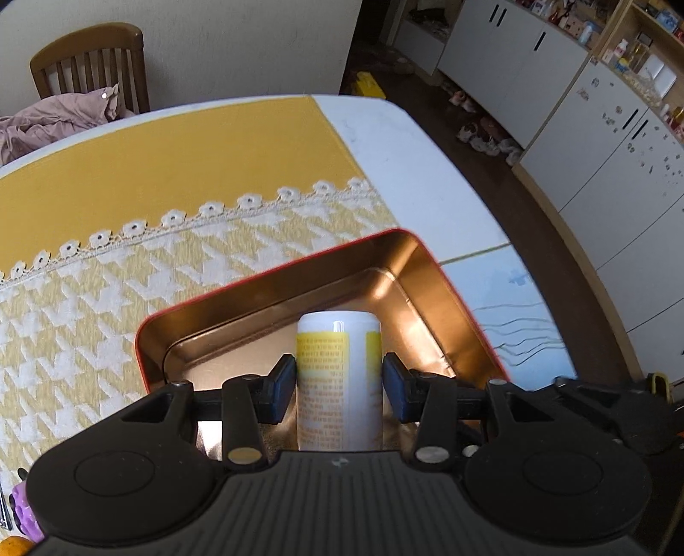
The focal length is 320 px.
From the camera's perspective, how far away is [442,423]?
0.237 feet

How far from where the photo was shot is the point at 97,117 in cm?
49.3

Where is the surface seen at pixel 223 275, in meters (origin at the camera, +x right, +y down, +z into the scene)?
(-0.088, -0.007, 0.233)

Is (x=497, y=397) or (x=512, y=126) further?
(x=512, y=126)

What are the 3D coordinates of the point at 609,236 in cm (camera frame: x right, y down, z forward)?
(143.9, -26.1, 123.7)

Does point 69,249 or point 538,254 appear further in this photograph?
point 538,254

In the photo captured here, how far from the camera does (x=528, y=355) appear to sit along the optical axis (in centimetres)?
25.8

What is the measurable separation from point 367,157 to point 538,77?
1786 mm

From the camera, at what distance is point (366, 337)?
0.140m

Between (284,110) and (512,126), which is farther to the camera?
(512,126)

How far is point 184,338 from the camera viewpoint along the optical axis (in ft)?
0.618

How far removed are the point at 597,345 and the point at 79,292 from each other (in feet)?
6.247

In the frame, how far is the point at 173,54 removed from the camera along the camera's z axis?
27.47 inches

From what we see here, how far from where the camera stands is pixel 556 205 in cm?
150.8

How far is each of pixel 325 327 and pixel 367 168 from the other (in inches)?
9.29

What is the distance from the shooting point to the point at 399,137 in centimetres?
36.8

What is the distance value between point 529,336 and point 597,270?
1675mm
